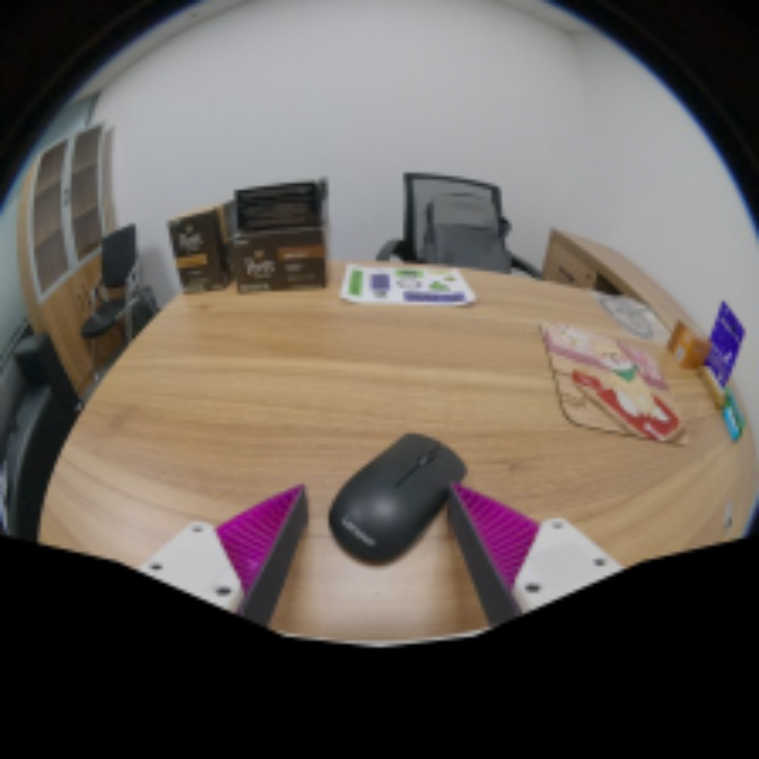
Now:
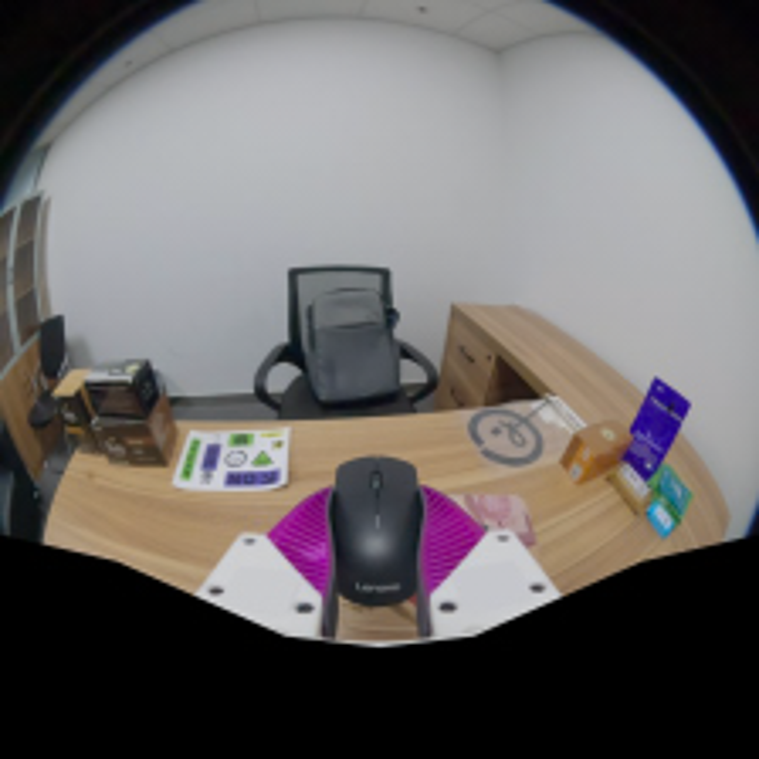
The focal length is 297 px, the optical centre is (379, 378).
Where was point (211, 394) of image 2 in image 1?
hidden
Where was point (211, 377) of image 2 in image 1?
hidden
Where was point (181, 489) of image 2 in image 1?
[351, 302]
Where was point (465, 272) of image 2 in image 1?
[558, 208]
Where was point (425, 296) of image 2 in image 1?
[522, 222]
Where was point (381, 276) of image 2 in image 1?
[491, 192]
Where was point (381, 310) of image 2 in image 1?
[495, 218]
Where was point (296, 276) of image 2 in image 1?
[411, 180]
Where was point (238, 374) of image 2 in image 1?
hidden
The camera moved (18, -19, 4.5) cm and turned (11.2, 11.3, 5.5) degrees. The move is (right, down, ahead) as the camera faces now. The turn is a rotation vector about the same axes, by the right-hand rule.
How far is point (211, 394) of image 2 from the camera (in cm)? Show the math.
Same point in image 1: hidden, so can't triangulate
Depth ≈ 166.1 cm
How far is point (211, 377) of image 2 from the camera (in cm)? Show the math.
Same point in image 1: hidden, so can't triangulate
Depth ≈ 160.8 cm
